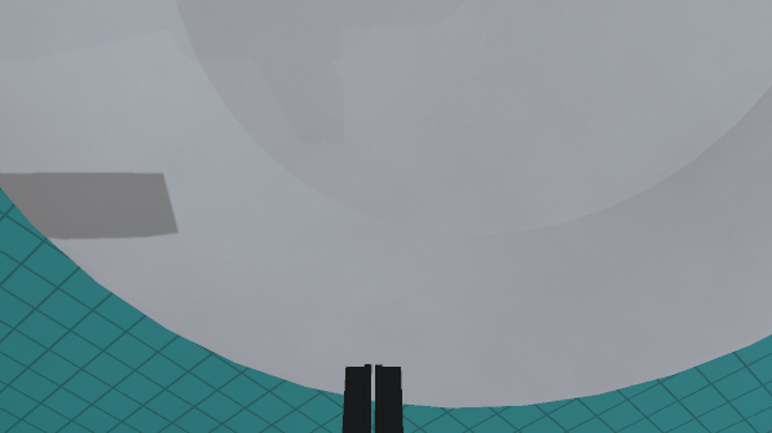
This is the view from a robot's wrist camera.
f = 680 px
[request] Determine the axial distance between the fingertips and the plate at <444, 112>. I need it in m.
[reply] About 0.063 metres
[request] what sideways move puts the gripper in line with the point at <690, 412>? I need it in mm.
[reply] 107 millimetres right
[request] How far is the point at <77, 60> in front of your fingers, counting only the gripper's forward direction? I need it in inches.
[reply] About 2.1 inches
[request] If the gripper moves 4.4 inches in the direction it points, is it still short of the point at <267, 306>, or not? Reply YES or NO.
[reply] NO
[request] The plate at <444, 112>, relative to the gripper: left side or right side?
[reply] Right
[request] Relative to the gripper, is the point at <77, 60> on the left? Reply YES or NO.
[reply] YES
